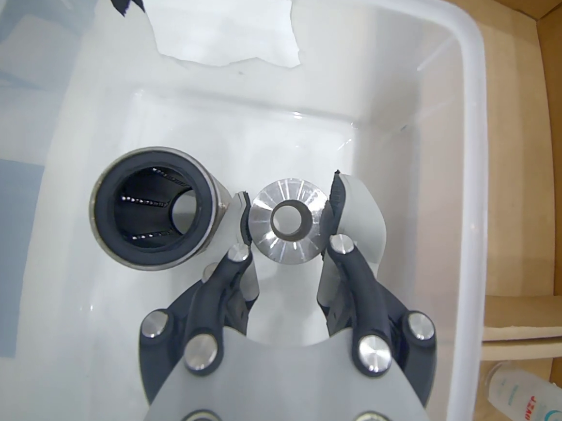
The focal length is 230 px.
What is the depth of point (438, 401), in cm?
8.2
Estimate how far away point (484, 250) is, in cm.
8.3
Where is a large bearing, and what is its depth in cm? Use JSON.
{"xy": [153, 209], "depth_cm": 12.9}
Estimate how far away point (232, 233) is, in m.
0.10
